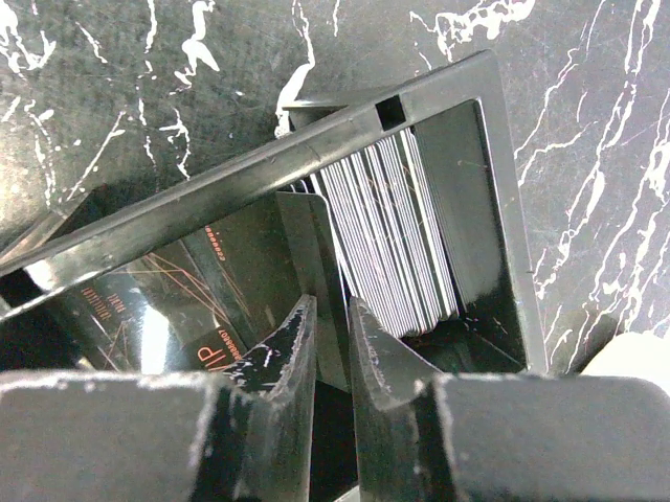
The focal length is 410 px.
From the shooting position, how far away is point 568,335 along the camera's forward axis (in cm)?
28.5

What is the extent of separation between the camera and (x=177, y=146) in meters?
0.15

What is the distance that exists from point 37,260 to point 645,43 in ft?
0.98

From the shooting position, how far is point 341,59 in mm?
168

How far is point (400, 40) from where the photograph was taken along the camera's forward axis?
17.5cm

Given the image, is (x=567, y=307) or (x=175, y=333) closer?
(x=175, y=333)

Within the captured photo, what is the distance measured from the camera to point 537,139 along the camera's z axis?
0.22 m

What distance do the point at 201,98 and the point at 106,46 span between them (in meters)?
0.03

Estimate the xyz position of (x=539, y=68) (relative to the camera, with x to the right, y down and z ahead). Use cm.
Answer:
(10.2, -9.5, 20.6)

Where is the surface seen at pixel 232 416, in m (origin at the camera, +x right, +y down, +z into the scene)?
(-0.010, 0.016, 0.040)

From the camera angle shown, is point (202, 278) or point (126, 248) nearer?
point (126, 248)

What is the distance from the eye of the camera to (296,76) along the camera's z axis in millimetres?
163

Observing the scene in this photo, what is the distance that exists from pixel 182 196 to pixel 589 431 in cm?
8.1

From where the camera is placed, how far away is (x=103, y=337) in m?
0.15

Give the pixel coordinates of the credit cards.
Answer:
[387,224]

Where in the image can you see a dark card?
(315, 252)

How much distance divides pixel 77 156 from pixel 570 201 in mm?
252

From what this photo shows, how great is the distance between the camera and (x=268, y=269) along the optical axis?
166mm

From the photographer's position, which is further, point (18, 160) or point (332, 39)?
point (332, 39)
